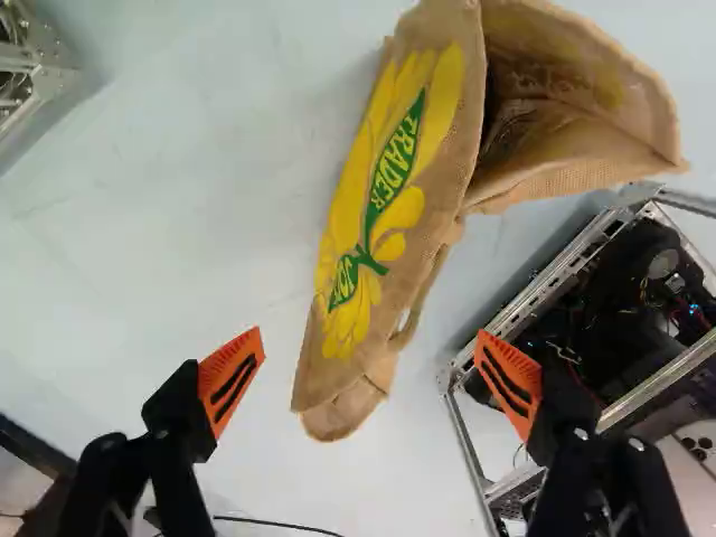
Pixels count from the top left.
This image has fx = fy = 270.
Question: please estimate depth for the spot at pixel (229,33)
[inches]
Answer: It's about 14.8 inches away.

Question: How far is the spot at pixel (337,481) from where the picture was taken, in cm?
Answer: Its depth is about 100.3 centimeters.

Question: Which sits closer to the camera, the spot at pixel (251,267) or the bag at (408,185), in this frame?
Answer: It's the bag at (408,185).

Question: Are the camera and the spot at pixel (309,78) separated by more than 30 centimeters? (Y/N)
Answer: Y.

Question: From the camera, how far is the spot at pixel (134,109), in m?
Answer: Looks like 0.412 meters.

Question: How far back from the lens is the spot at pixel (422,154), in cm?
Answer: About 22.0 centimeters.

